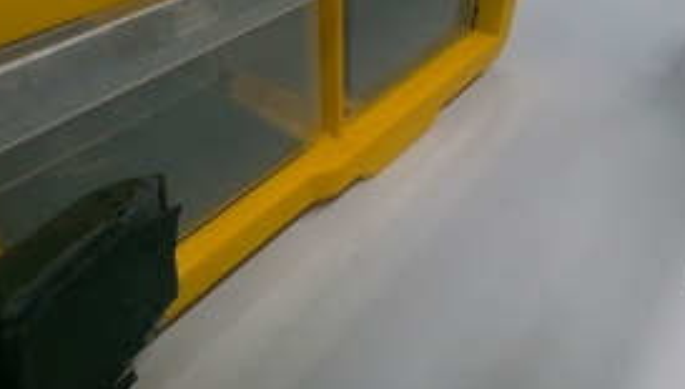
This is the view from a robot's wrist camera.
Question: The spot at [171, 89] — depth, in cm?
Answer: About 15.3 cm.

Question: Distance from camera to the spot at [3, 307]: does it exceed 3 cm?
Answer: Yes.

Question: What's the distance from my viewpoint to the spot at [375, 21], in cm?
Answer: About 21.0 cm.

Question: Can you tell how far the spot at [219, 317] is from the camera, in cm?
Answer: About 19.1 cm.

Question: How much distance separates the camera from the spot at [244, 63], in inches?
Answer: About 6.7 in.

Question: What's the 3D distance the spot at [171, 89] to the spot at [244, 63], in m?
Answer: About 0.026 m.

